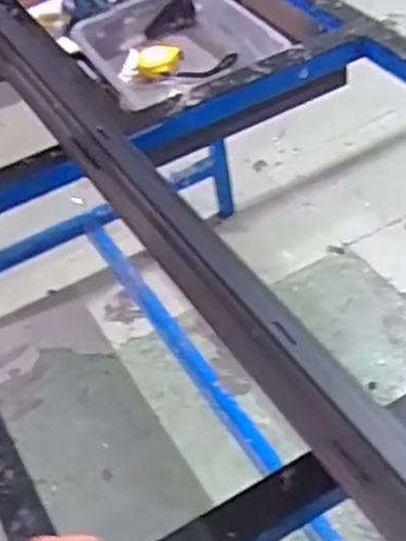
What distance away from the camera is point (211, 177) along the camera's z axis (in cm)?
211.3

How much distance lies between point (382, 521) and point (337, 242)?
1.492m

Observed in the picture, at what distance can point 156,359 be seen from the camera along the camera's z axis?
6.214 feet

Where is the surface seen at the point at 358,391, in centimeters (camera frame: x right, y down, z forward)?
(12.1, 9.4, 62.1)

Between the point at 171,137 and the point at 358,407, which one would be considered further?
the point at 171,137

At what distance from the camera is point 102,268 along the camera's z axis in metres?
2.021

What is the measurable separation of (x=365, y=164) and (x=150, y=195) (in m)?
1.635

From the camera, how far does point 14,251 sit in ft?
6.602

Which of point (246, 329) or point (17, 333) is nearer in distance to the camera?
point (246, 329)

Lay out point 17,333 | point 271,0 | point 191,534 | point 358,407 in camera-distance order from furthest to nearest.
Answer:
point 17,333 → point 271,0 → point 191,534 → point 358,407

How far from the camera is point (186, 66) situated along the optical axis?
4.734 feet

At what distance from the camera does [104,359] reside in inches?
76.38

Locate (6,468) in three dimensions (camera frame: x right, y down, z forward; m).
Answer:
(-0.186, 0.188, 0.766)

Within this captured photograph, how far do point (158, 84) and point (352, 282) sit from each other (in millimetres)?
840

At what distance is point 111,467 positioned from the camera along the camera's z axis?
170.6 cm

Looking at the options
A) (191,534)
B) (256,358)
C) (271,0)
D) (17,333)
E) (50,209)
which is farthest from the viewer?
(50,209)

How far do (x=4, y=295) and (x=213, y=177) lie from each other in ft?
2.033

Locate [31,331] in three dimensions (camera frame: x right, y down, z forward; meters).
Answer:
(-0.422, 0.150, 1.988)

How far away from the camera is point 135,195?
91.5 centimetres

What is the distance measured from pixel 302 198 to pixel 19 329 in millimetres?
897

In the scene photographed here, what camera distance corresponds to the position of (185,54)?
1.456 metres

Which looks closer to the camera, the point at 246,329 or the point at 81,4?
the point at 246,329

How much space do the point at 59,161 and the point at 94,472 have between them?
816 millimetres
